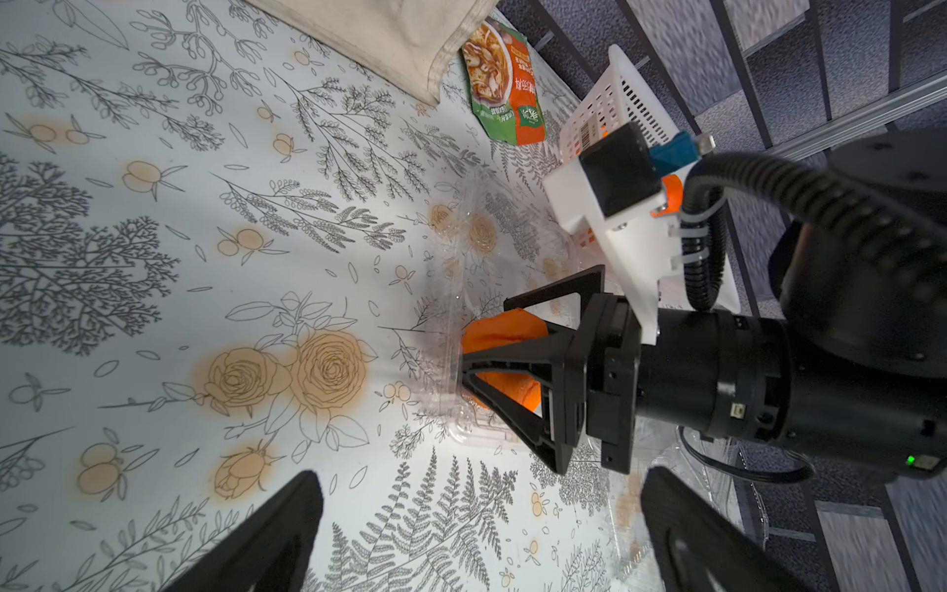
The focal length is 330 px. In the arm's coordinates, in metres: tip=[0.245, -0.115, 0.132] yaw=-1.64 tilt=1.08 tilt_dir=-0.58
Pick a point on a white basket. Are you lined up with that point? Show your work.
White basket: pixel (619, 101)
Spot straight below the gripper: (328, 467)
Gap right in the picture ~ 0.197 m
Gap up in the picture ~ 0.311 m
Picture right, in the arm's axes = (cos(yaw), sin(yaw)) = (cos(-1.64), sin(-1.64)) = (-0.069, -0.998)
Picture up, in the arm's axes = (-sin(yaw), cos(yaw)) = (0.998, -0.069)
Move = gap right * picture right + gap up * picture up = 0.197 * (-0.069, -0.998) + 0.311 * (0.998, -0.069) = (0.297, -0.218) m
Target = tip + move = (0.245, -0.115) + (0.297, -0.218) = (0.542, -0.333) m
Length of the move = sqrt(0.297**2 + (-0.218)**2) = 0.368 m
Lined up (within 0.02 m)? 0.368 >= 0.02, so no
